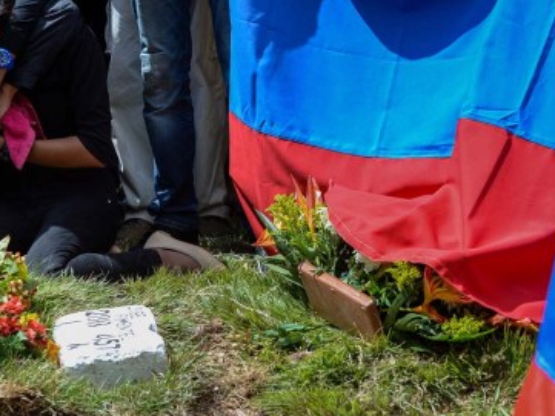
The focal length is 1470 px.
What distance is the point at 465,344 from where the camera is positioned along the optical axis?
424 cm

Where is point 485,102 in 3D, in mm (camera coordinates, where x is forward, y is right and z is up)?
(4337, 606, 310)

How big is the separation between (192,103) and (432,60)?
151 centimetres

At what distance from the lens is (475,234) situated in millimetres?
4246

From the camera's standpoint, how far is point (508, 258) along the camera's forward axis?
4.19m

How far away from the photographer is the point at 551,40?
420 cm

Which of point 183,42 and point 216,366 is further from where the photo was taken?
point 183,42

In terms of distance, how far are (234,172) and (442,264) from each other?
1.20 metres

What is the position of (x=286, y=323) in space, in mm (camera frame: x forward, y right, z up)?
(4503, 28, -351)

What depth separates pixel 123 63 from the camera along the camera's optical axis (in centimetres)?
603

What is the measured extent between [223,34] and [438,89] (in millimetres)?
1230

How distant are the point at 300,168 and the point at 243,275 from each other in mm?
409

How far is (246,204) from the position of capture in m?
5.14

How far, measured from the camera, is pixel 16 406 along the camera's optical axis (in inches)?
155

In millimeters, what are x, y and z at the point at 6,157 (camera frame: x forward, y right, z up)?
(5161, -957, 179)

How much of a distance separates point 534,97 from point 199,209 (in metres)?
2.02

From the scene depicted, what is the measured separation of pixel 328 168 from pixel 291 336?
682 mm

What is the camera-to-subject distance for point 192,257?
5.23m

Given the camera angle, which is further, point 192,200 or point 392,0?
point 192,200

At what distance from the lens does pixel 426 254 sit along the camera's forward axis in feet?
14.1

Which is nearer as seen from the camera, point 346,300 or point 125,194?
point 346,300
